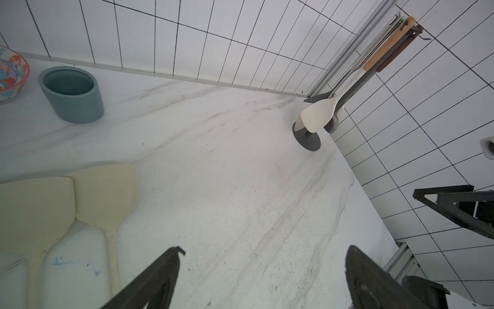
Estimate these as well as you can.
The distance from the fingertips to the wide cream spatula at (103, 185) is 32 centimeters.
